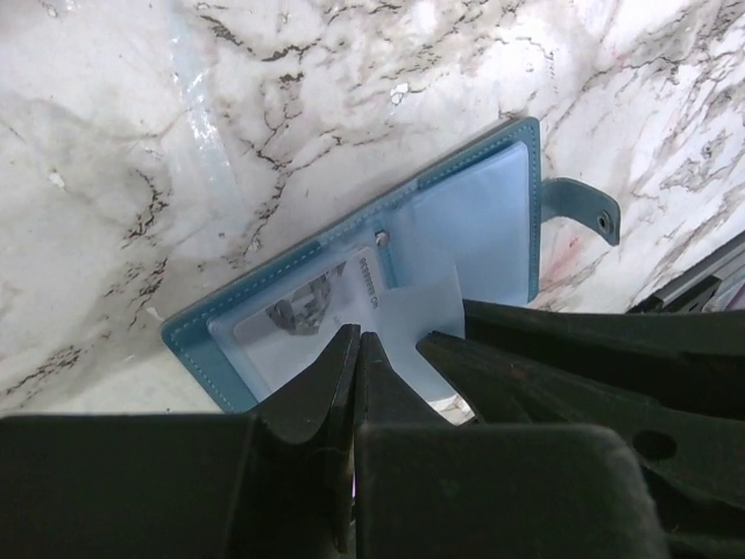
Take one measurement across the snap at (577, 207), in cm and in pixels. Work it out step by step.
Real size ≈ 3.7 cm
Endpoints: (542, 195), (619, 221)
Apparent size = √((619 - 542)² + (221 - 195)²) = 81 px
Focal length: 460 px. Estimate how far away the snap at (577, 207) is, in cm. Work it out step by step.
Distance = focal length · real size / apparent size = 460 · 3.7 / 81 = 21.0 cm
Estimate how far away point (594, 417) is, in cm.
12.4
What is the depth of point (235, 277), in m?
0.15
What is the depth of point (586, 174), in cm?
22.9
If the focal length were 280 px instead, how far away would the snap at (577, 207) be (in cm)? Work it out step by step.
Distance = focal length · real size / apparent size = 280 · 3.7 / 81 = 12.8 cm
